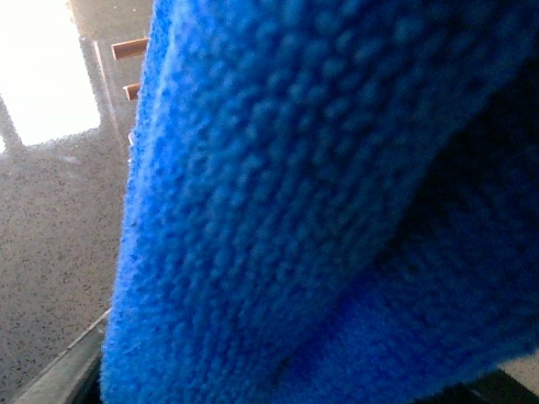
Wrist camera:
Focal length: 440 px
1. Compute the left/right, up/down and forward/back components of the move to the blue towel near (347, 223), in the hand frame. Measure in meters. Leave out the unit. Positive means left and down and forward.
-0.008, -0.041, -0.029
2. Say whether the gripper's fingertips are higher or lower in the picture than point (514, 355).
higher
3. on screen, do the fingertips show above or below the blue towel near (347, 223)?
below
